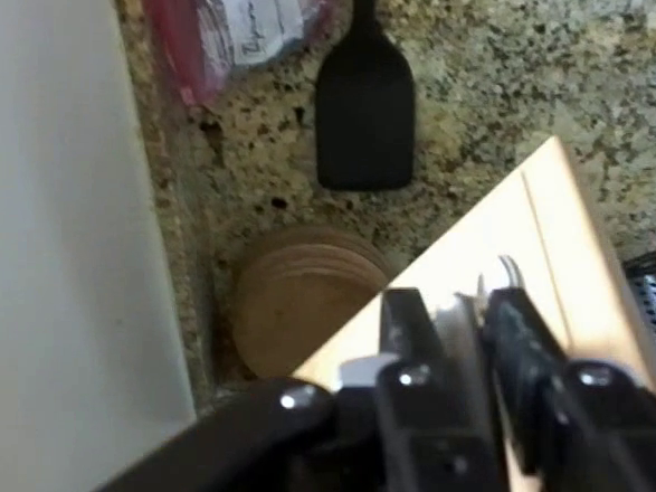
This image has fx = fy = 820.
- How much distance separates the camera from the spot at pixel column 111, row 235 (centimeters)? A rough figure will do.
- around 65 centimeters
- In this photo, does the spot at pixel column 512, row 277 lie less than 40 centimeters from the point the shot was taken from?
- yes
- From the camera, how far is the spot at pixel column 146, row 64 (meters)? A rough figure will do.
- around 0.70 meters
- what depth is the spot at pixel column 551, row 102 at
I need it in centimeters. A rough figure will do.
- around 80 centimeters
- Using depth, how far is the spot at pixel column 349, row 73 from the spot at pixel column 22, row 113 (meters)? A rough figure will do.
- around 0.37 meters
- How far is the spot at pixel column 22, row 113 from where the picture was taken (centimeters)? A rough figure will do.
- around 49 centimeters
